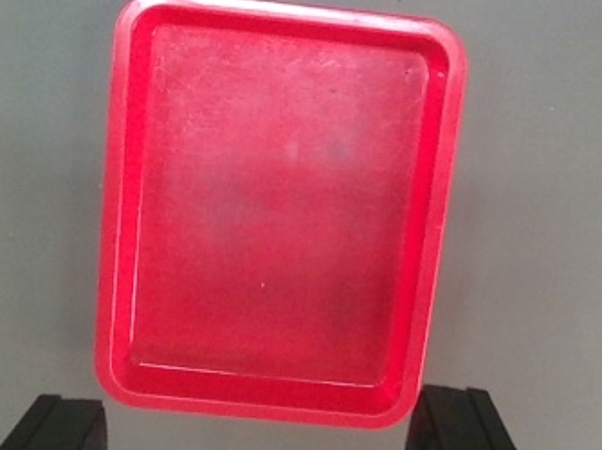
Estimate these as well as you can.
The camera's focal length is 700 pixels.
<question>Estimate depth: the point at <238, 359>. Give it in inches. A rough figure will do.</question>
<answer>24</answer>
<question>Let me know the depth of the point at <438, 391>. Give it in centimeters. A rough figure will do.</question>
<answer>22</answer>
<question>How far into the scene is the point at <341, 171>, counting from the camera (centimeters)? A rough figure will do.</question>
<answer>56</answer>
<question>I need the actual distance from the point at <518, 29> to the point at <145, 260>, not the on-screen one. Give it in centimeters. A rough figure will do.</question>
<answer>35</answer>
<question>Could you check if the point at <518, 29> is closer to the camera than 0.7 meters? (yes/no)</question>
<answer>Yes</answer>
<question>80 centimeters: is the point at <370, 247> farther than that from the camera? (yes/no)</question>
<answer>No</answer>
